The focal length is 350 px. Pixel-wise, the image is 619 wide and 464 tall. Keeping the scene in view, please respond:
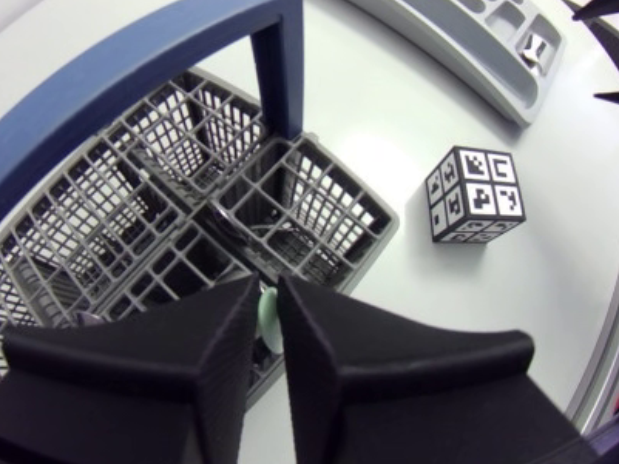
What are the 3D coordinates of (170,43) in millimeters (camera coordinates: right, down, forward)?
(-29, -39, 61)

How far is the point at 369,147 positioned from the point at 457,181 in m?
0.094

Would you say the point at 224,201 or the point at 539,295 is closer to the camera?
the point at 224,201

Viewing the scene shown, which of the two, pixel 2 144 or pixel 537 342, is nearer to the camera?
pixel 2 144

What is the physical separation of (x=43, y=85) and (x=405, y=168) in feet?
0.963

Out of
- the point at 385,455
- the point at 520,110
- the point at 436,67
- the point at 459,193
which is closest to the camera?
the point at 385,455

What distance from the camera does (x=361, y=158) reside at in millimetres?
305

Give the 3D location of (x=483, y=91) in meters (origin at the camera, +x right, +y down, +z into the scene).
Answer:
(0.200, -0.148, 0.334)

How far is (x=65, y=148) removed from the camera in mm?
54

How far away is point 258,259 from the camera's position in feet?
0.488

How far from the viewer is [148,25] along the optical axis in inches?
2.44

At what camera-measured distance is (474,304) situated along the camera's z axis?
0.277m

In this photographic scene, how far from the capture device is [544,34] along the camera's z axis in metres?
0.410

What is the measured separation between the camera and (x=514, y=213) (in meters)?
0.239

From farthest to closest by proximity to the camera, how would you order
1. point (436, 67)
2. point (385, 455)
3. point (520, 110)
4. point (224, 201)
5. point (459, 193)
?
point (436, 67) → point (520, 110) → point (459, 193) → point (224, 201) → point (385, 455)

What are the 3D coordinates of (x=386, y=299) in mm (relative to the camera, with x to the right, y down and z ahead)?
(61, 54, 270)

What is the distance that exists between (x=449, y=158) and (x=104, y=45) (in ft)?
0.832

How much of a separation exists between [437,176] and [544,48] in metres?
0.378

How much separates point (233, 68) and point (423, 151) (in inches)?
8.13

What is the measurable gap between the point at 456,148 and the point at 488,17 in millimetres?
269

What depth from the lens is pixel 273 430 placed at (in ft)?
0.754

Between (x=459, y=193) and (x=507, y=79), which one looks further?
(x=507, y=79)

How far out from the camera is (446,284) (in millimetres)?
279
